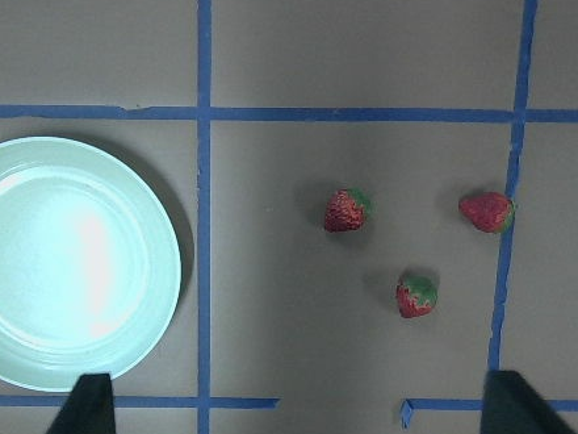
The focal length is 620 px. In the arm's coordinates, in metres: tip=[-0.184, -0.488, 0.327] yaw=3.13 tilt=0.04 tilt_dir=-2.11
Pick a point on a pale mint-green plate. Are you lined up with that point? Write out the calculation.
Pale mint-green plate: pixel (50, 255)
Going straight down, the gripper lands at: (269, 217)
Gap right in the image ≈ -0.173 m
Gap up in the image ≈ -0.027 m
Image right, in the arm's axes = (cos(yaw), sin(yaw)) = (cos(3.13), sin(3.13)) = (-1.000, 0.012)
Image up, in the arm's axes = (-sin(yaw), cos(yaw)) = (-0.012, -1.000)
Move = gap right × image right + gap up × image up = -0.173 × (-1.000, 0.012) + (-0.027) × (-0.012, -1.000) = (0.173, 0.025) m
Goal = tip + move = (-0.184, -0.488) + (0.173, 0.025) = (-0.011, -0.463) m
Distance to move = √(0.173² + 0.025²) = 0.175 m
Lined up (within 0.02 m)? 0.175 ≥ 0.02, so no
